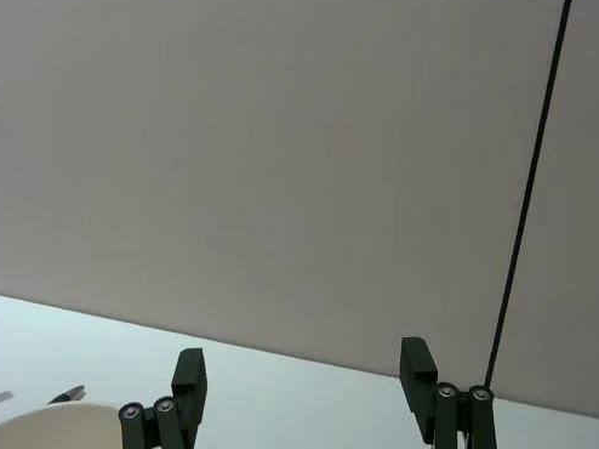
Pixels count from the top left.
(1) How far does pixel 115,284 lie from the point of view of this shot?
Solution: Approx. 48.1 cm.
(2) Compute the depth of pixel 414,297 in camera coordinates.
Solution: Approx. 39.3 cm.
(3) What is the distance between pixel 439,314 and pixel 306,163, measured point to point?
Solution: Approx. 16.4 cm.
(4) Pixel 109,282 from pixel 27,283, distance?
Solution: Approx. 10.9 cm.
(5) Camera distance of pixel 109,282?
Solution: Approx. 48.2 cm.
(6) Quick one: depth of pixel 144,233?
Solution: Approx. 44.8 cm.
